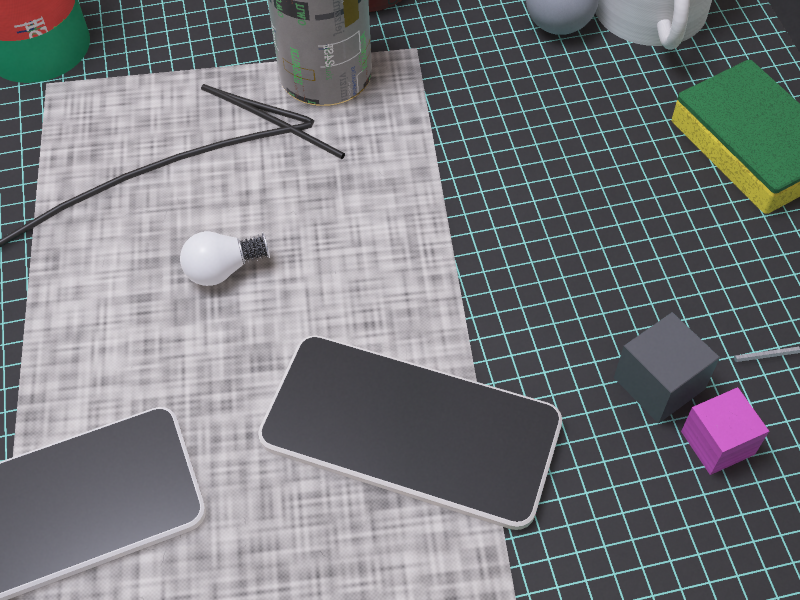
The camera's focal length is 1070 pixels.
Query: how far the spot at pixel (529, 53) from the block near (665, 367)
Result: 11.4 in.
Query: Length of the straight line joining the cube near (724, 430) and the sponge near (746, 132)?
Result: 8.7 in.
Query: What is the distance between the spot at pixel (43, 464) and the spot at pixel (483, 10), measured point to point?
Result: 17.9 in.
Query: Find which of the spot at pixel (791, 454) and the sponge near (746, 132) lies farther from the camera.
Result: The sponge near (746, 132).
